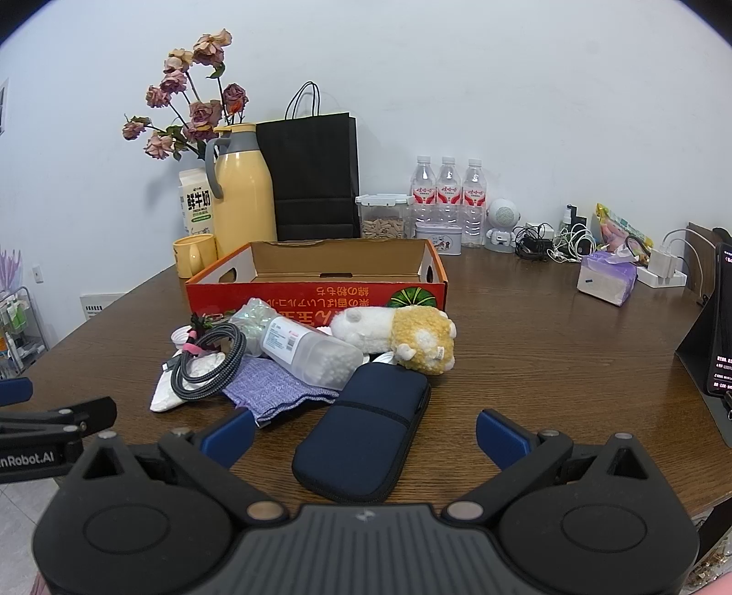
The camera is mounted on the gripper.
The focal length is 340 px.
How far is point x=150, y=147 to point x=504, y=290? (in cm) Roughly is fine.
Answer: 80 centimeters.
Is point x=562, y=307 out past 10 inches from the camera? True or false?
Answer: True.
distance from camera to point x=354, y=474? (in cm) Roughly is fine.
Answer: 20 centimeters.
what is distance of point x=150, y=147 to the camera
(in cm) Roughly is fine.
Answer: 57 centimeters.
